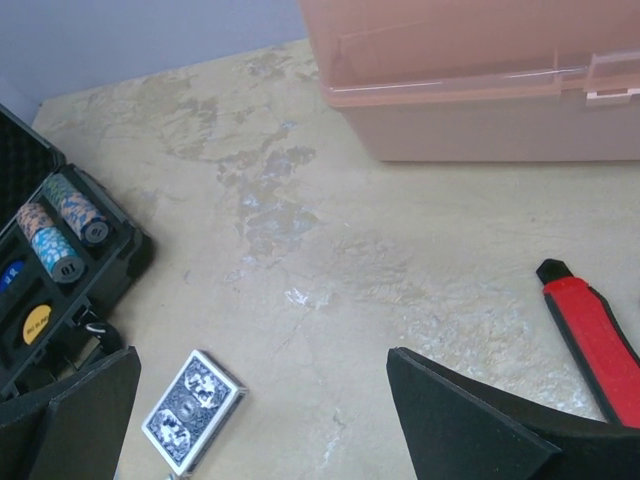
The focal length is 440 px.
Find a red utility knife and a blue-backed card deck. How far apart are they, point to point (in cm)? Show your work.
Red utility knife: pixel (637, 405), depth ≈ 25.7 cm
Blue-backed card deck: pixel (198, 402), depth ≈ 39.1 cm
Difference in the image plane ≈ 28.8 cm
Depth difference = 39.1 - 25.7 = 13.4 cm
Straight-line distance = √(difference in the image plane² + depth difference²) = √(28.8² + 13.4²) = 31.8 cm
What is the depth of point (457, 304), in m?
0.345
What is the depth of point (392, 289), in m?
0.374
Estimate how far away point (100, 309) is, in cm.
49.2
